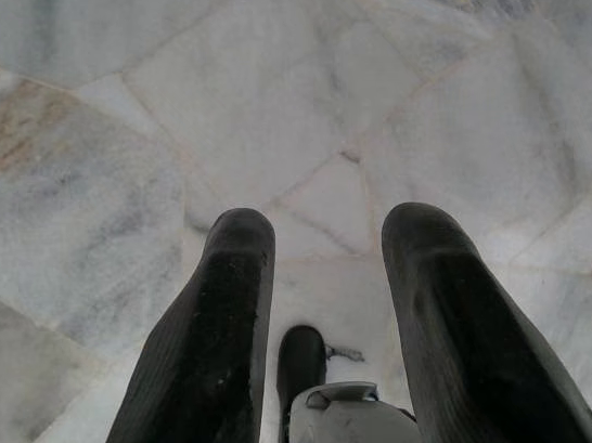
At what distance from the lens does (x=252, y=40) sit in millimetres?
706

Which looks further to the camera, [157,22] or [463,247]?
[157,22]

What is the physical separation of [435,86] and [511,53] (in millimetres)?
152

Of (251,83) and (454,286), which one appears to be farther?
(251,83)

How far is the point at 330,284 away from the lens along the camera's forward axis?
0.662 m

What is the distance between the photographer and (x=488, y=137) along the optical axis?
2.332ft

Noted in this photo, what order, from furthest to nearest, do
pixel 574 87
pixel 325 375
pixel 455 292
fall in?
pixel 574 87, pixel 325 375, pixel 455 292

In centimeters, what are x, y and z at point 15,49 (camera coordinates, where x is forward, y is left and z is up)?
(68.3, 44.0, 27.1)

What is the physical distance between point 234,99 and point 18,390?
1.732ft

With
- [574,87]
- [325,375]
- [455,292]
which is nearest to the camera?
[455,292]

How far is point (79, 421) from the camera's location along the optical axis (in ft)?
2.061

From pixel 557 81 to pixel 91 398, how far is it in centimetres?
89.1

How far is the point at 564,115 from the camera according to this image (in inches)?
28.60

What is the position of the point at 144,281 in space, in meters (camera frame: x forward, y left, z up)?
(0.651, 0.222, -0.088)

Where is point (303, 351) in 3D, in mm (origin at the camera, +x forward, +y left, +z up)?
(623, -10, -183)

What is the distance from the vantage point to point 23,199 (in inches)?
25.87

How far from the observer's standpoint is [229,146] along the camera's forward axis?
2.235 feet

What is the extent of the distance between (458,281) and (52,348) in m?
0.701

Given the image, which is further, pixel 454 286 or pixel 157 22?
pixel 157 22

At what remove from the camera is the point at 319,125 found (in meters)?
0.693

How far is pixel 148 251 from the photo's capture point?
0.656 meters

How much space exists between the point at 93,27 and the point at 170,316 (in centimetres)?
76.8

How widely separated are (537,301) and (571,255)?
98 mm
